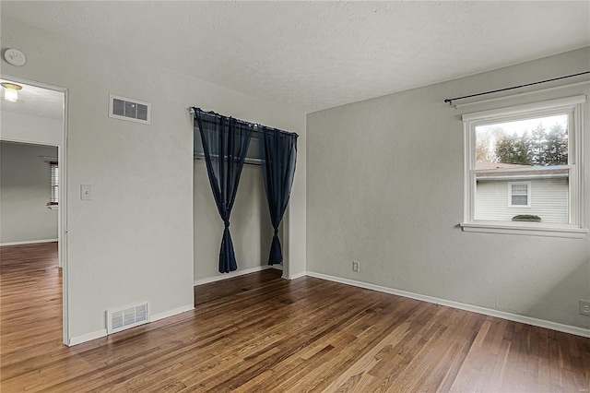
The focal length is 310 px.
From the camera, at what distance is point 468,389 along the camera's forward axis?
2.03m

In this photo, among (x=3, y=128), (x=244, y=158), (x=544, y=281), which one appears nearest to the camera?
(x=544, y=281)

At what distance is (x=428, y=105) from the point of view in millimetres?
3709

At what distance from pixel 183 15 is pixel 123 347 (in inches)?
105

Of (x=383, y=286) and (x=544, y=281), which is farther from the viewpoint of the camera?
(x=383, y=286)

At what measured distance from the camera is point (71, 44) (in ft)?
8.69

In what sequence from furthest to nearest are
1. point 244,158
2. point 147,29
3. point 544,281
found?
1. point 244,158
2. point 544,281
3. point 147,29

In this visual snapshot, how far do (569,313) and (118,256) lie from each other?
418 centimetres

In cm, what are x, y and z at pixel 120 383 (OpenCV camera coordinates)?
(-116, 124, 207)

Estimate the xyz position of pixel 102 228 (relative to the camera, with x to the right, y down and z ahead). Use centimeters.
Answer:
(-173, 29, 282)

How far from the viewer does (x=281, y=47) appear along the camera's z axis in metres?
2.80

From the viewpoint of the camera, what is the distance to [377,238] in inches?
164

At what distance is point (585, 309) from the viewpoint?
9.12ft

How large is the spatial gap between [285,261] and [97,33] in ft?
11.6

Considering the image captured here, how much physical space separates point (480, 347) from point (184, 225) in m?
3.02

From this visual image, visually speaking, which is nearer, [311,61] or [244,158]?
[311,61]

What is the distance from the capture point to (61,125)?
19.6 feet

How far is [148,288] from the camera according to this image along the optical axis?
3.13 metres

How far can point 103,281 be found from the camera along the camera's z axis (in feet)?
9.25

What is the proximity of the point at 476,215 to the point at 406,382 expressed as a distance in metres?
2.09

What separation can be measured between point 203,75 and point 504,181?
11.2ft

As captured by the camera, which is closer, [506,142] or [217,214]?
[506,142]

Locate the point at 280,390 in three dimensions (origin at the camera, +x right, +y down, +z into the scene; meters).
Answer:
(-0.09, 1.24, 2.00)
